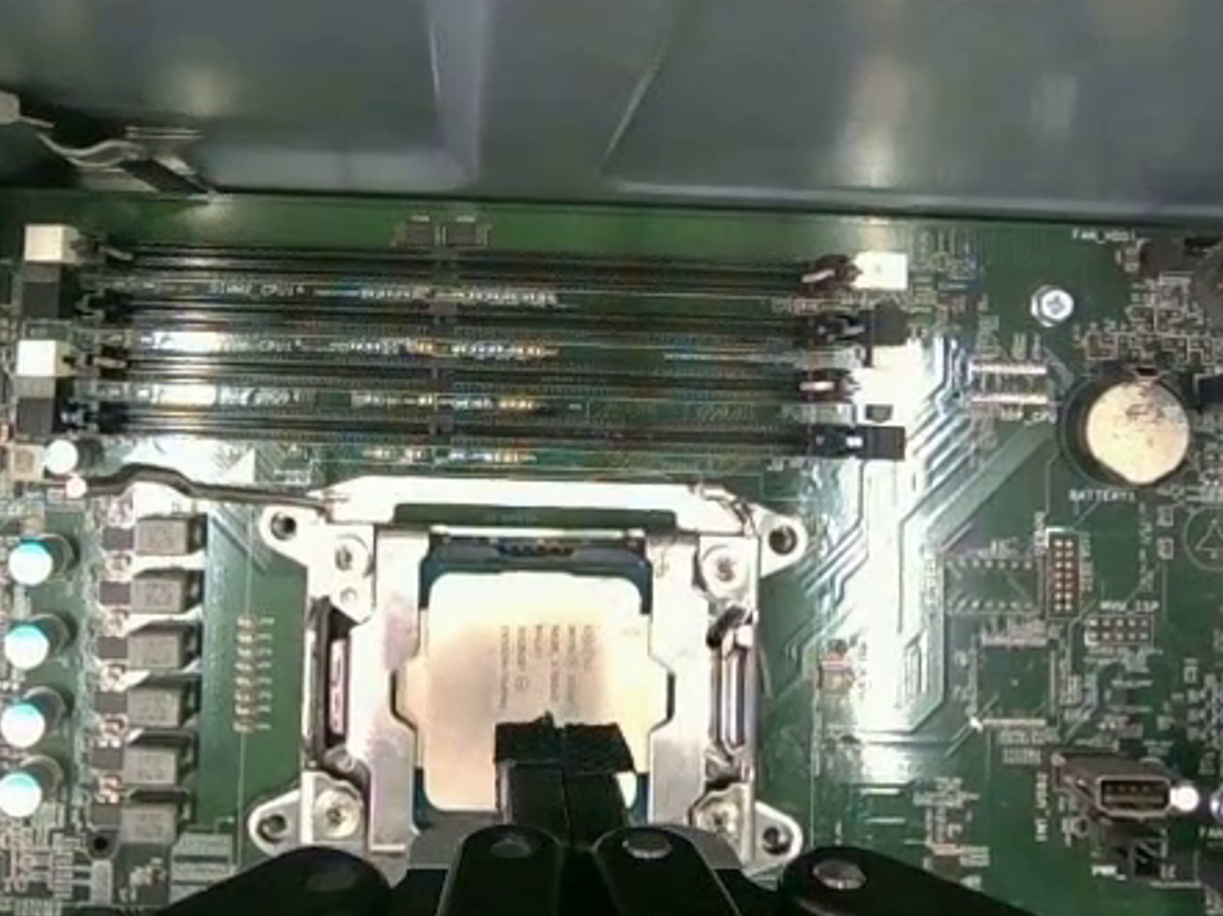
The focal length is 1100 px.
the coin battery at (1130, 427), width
23 millimetres
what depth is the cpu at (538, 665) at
200 millimetres
